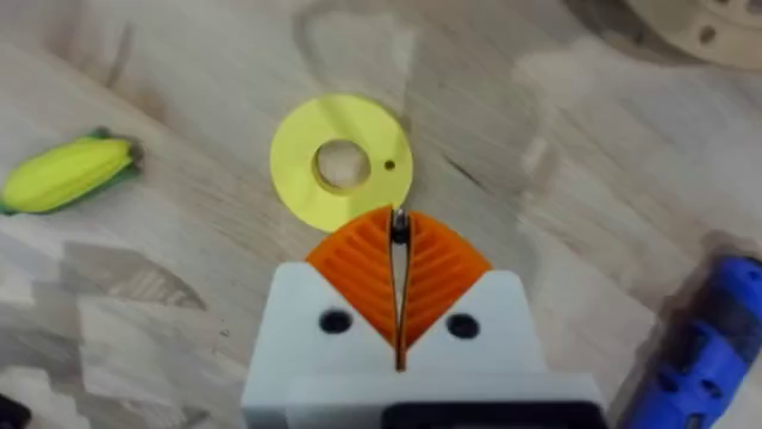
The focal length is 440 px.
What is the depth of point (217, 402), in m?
0.366
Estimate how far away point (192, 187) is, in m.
0.303
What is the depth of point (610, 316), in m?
0.335
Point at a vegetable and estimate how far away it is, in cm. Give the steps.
Position in the image: (67, 173)
Endpoints: (56, 147), (80, 199)
Apparent size = √((80 - 56)² + (199 - 147)²) = 57 px
Actual size ≈ 3.5 cm
Distance from the camera = focal length × actual size / apparent size = 440 × 3.5 / 57 = 27.0 cm
